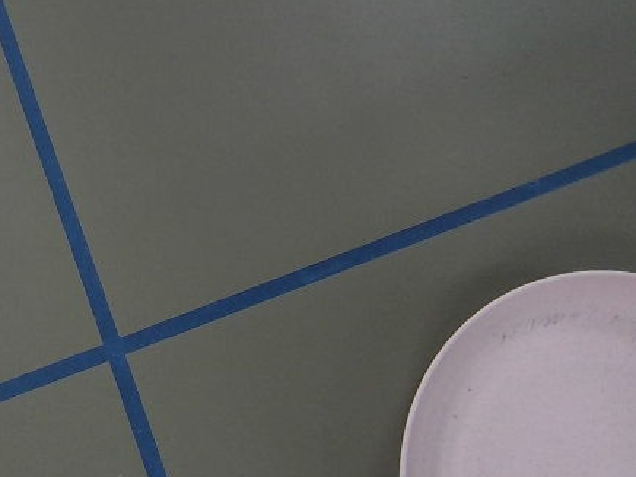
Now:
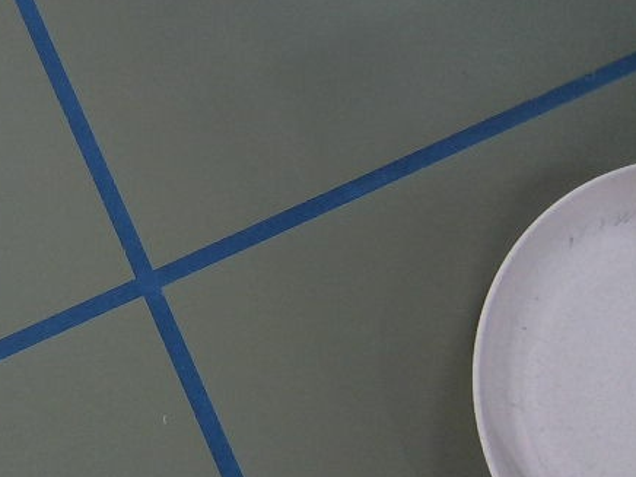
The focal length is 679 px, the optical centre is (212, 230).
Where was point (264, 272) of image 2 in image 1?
[221, 346]
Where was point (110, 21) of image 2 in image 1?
[97, 102]
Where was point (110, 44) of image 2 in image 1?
[96, 124]
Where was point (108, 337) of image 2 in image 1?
[74, 398]
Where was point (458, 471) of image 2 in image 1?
out of view
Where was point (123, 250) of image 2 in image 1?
[93, 317]
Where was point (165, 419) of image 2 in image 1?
out of view
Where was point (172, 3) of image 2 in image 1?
[156, 90]
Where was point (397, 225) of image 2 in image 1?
[346, 311]
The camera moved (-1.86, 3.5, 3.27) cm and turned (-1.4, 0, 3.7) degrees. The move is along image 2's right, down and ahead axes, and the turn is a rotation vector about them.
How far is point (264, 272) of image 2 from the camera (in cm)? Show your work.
Match in image 1: (221, 346)
Lens distortion: small
Corrected for the turn = (221, 346) rotated by (1.4, 0, -3.7) degrees = (228, 328)
Shift in y = 328 - 272 = 56 px
Pixels from centre = 328 - 230 = 98 px
Depth = (focal length * move down - pixels from centre * move ahead) / shift = (679 * 3.5 - 98 * 3.27) / 56 = (2376.5 - 320.46) / 56 = 2056.04 / 56 = 36.7 cm
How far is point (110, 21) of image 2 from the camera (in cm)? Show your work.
Match in image 1: (97, 102)
Lens distortion: small
Corrected for the turn = (97, 102) rotated by (1.4, 0, -3.7) degrees = (88, 92)
Shift in y = 92 - 21 = 71 px
Pixels from centre = 92 - 230 = -138 px
Depth = (focal length * move down - pixels from centre * move ahead) / shift = (679 * 3.5 - (-138) * 3.27) / 71 = (2376.5 - (-451.26)) / 71 = 2827.76 / 71 = 39.8 cm
